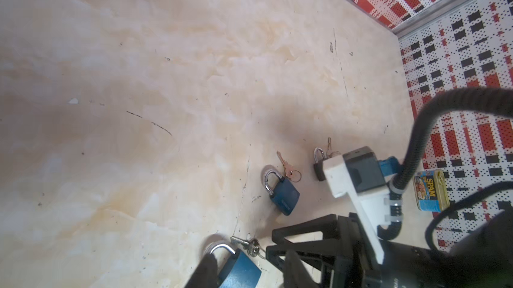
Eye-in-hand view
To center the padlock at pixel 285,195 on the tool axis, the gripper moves 2.0 inches to the right and 3.5 inches down.
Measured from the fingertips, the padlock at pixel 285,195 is 7.5 inches away.
